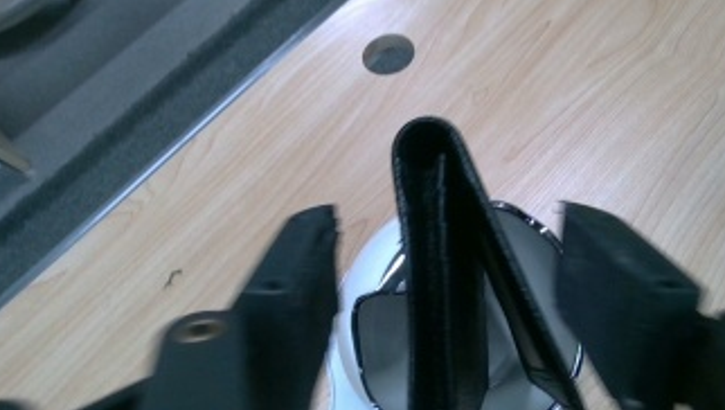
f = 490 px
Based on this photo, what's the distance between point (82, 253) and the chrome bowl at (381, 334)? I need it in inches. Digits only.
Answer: 12.3
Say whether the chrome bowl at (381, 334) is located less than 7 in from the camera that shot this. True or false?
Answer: false
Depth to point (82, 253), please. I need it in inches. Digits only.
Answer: 16.8
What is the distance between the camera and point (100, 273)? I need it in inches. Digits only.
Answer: 16.3
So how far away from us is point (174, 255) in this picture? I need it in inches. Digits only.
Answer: 16.0
